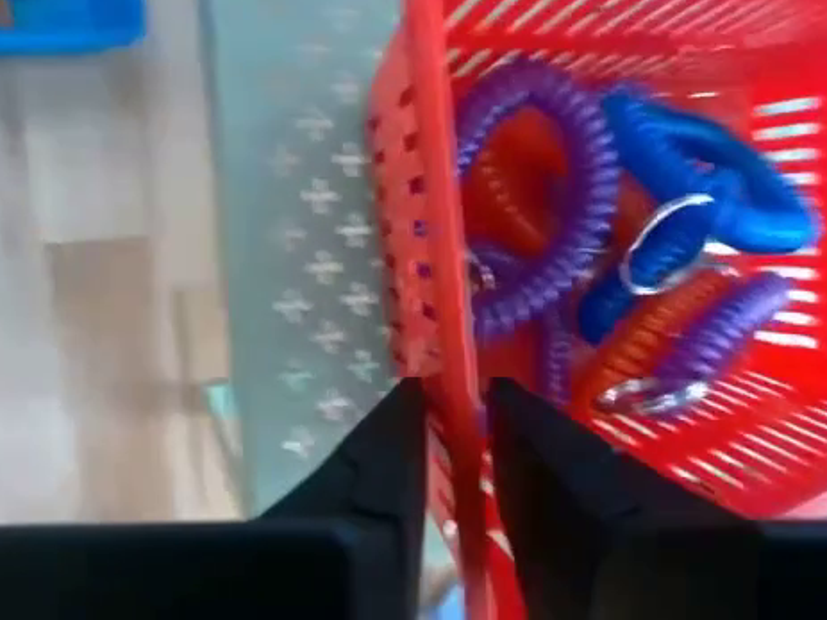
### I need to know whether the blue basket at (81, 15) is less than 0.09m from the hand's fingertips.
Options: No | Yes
No

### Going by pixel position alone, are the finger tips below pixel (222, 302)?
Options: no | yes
yes

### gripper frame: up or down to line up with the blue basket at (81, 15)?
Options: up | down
up

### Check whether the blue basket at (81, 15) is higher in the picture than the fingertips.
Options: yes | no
yes

